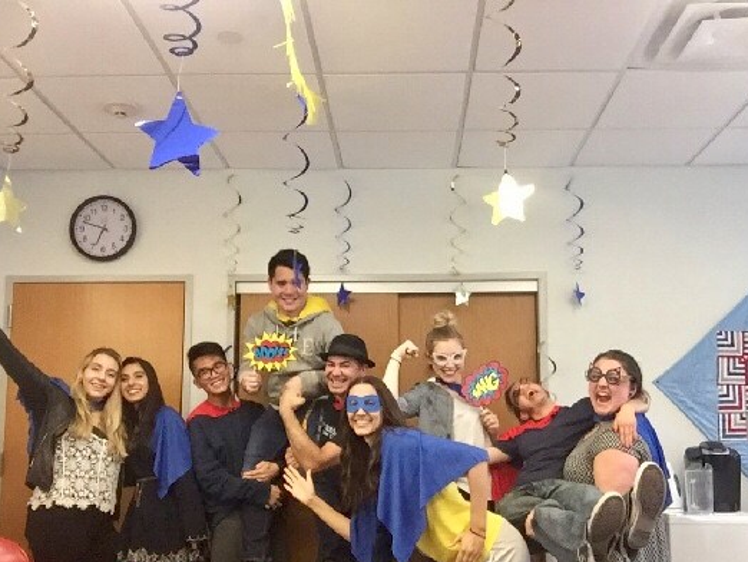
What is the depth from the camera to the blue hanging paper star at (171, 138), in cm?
229.3
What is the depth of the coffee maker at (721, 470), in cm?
380.8
